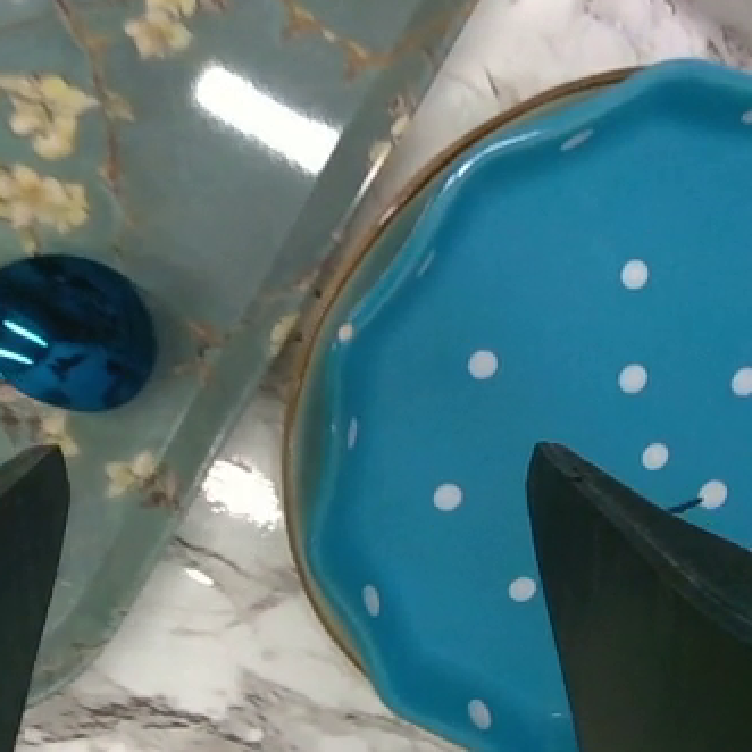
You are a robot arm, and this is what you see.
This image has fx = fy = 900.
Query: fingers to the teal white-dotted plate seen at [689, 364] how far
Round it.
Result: 0.13 m in a straight line.
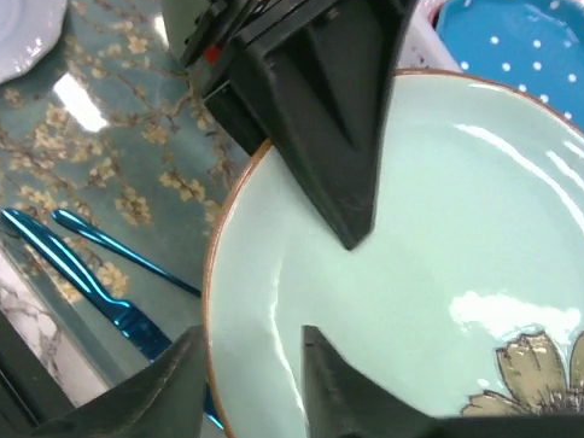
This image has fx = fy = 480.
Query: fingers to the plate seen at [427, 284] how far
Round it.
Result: 0.08 m in a straight line.
